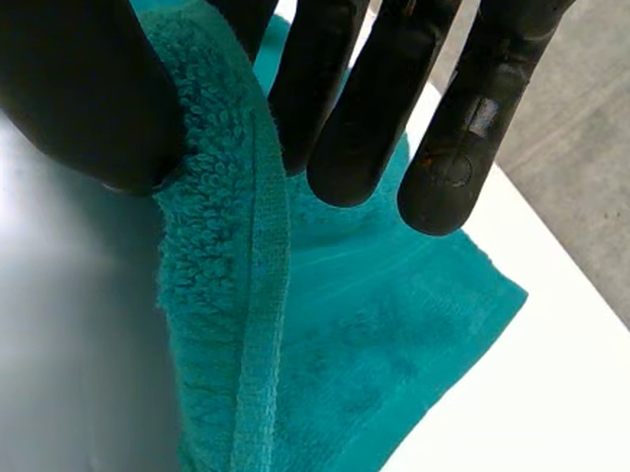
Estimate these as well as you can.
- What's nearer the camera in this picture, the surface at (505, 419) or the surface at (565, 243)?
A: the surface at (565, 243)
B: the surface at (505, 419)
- B
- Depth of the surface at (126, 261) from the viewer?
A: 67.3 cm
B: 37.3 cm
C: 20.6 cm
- C
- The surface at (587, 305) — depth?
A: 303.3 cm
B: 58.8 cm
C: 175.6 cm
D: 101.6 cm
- B
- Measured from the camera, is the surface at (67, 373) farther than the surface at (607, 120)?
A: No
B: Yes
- A
